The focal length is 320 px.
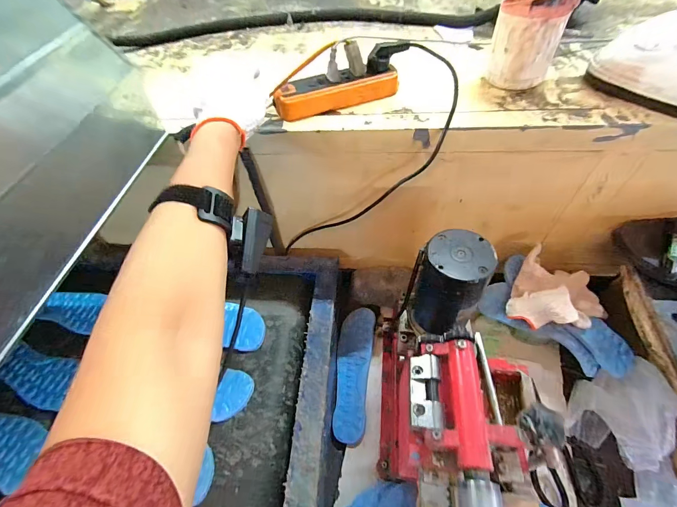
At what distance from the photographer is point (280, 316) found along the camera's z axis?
0.589m

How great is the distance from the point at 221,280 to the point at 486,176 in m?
0.425

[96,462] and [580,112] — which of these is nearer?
[96,462]

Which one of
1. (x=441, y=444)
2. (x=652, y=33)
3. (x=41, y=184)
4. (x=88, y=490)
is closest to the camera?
(x=88, y=490)

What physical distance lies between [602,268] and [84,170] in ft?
2.574

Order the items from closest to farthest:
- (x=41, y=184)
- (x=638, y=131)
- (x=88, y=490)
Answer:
(x=88, y=490)
(x=41, y=184)
(x=638, y=131)

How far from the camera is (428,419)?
14.06 inches

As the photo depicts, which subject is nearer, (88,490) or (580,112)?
(88,490)

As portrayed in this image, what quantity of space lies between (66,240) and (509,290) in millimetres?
631

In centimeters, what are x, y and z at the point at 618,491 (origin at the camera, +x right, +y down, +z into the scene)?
(43.4, 37.0, 49.4)

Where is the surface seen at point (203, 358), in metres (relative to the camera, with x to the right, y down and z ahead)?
(-0.090, 0.070, 0.212)

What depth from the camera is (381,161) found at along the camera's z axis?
493mm

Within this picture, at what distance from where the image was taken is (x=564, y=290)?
20.35 inches

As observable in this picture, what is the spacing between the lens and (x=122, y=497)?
0.443 ft

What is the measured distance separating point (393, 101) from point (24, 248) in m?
0.472

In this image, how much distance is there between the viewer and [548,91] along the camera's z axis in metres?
0.471

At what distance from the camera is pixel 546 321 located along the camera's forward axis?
51.4 centimetres

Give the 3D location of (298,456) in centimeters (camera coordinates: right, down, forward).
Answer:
(-5.6, 28.4, 44.6)

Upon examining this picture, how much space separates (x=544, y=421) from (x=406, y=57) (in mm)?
565

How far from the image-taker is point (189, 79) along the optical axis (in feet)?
1.921

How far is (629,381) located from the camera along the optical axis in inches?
20.73

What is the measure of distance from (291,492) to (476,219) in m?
0.497

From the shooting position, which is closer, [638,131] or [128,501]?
[128,501]
